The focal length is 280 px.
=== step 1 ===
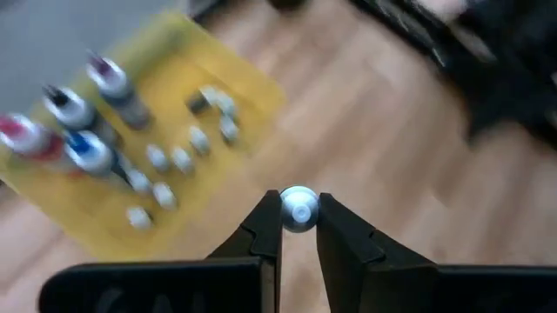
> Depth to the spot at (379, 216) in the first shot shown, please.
36.5 centimetres
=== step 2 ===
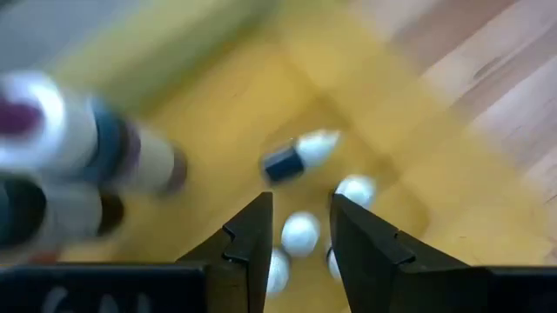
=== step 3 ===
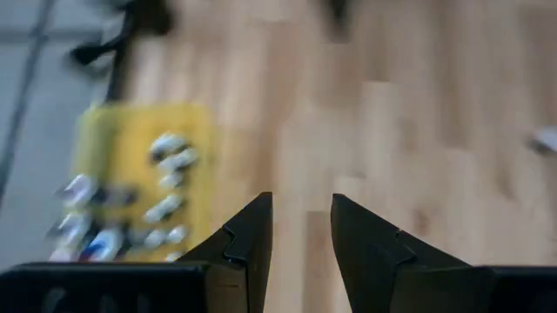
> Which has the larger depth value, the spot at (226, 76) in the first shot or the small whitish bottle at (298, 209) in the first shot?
the spot at (226, 76) in the first shot
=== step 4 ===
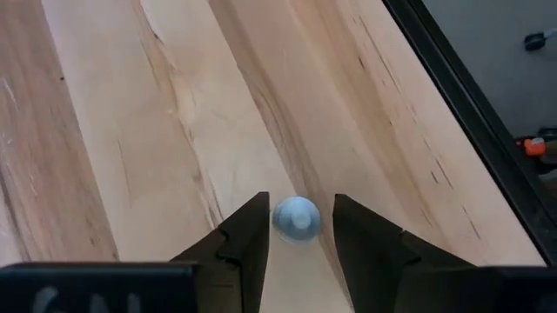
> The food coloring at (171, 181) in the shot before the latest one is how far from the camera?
42.9 centimetres
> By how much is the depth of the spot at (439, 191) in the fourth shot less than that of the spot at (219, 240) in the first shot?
19.0 centimetres
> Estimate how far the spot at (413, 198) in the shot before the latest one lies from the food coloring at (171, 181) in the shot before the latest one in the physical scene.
34.7 centimetres
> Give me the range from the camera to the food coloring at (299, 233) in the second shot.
16.0 centimetres
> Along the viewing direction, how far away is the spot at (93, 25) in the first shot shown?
38.1 centimetres
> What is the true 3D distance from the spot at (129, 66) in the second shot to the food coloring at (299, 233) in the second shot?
13.3 centimetres
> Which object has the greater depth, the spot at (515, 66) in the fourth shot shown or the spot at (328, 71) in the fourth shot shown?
the spot at (515, 66) in the fourth shot shown
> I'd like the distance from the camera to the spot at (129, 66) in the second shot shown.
15.4 centimetres
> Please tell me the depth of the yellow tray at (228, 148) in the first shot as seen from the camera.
36.1 centimetres
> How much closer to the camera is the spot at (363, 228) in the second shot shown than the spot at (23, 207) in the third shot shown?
133.2 centimetres
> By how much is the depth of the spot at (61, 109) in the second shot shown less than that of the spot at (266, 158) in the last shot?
5.9 centimetres
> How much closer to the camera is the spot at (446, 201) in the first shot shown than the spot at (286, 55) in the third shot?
5.9 centimetres
